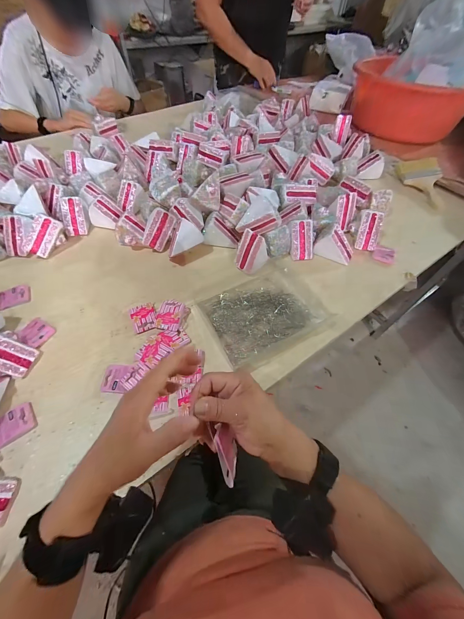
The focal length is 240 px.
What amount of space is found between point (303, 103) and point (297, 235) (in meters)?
0.737

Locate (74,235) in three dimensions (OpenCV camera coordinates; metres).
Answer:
(-0.378, -0.177, 0.582)

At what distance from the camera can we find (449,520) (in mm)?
954

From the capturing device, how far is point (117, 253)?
56.0cm

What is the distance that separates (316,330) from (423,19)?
89.3 cm

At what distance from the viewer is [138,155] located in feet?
2.385

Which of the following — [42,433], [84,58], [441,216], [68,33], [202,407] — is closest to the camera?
[202,407]

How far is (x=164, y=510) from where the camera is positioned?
452mm

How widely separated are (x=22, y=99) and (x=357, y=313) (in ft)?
4.480

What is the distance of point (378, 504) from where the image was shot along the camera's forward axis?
26.1cm

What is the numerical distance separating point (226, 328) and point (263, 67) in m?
1.321

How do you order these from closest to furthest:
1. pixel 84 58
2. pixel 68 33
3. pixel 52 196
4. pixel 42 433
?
pixel 42 433, pixel 52 196, pixel 68 33, pixel 84 58

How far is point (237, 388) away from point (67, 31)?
1240 millimetres

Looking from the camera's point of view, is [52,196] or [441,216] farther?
[441,216]

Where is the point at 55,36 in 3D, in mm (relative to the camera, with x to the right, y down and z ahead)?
(-575, -888, 786)

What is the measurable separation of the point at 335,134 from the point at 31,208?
37.57 inches

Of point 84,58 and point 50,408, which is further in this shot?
point 84,58

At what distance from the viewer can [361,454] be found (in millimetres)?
1002

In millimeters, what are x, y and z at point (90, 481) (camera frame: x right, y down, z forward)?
(-115, 140, 197)

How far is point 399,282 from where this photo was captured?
572 millimetres

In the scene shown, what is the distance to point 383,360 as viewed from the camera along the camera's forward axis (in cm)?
126.5

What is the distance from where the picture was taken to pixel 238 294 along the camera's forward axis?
0.496 m

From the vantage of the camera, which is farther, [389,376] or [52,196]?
[389,376]
